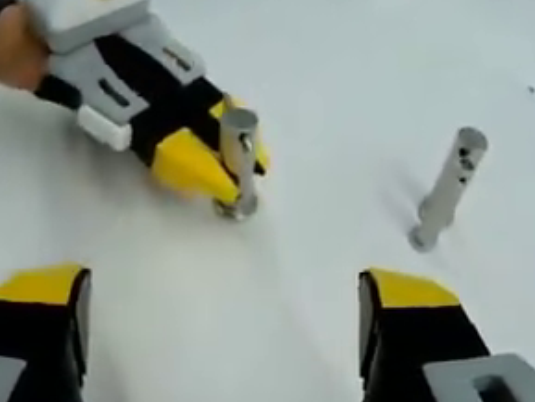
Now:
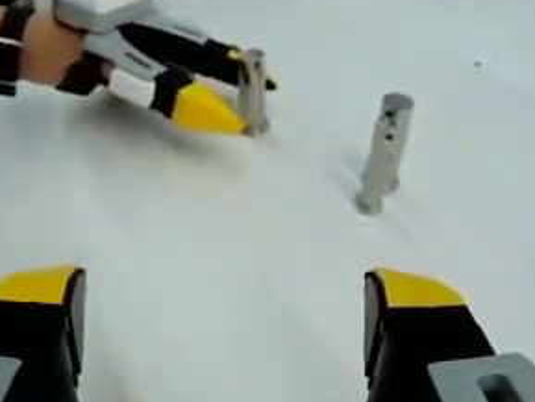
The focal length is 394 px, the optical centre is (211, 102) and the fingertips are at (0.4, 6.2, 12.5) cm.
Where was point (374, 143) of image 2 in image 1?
[440, 179]
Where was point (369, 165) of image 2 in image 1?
[429, 200]
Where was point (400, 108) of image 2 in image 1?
[474, 146]
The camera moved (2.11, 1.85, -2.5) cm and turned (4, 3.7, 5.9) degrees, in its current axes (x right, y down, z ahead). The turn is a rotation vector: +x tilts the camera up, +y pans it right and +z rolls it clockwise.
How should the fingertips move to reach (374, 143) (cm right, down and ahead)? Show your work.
Same point in image 1: (440, 179)
Lens distortion: too large to triangulate
Estimated depth ≈ 21.0 cm
Right of the camera ≈ 9.2 cm
Down from the camera ≈ 2.3 cm
Offset = (right, down, depth) − fingertips = (9.2, 2.3, 21.0) − (0.4, 6.2, 12.5) = (8.8, -3.9, 8.5) cm
Between the fingers? no
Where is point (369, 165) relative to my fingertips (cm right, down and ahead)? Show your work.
Same point in image 1: (429, 200)
Lens distortion: too large to triangulate
Estimated depth ≈ 21.3 cm
Right of the camera ≈ 9.1 cm
Down from the camera ≈ 3.6 cm
Offset = (right, down, depth) − fingertips = (9.1, 3.6, 21.3) − (0.4, 6.2, 12.5) = (8.7, -2.6, 8.8) cm
Between the fingers? no
